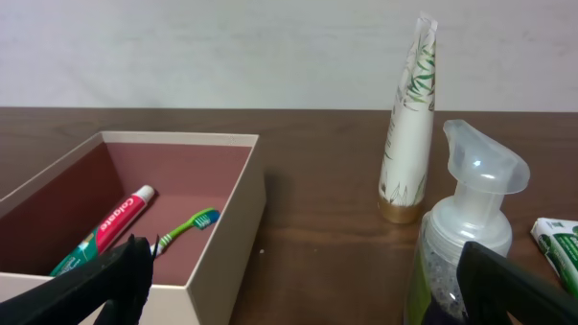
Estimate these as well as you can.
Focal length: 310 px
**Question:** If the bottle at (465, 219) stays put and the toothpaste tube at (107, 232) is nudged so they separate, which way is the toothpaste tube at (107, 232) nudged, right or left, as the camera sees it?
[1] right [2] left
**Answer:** [2]

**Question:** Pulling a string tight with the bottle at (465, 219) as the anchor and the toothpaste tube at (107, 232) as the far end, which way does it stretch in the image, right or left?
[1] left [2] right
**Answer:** [1]

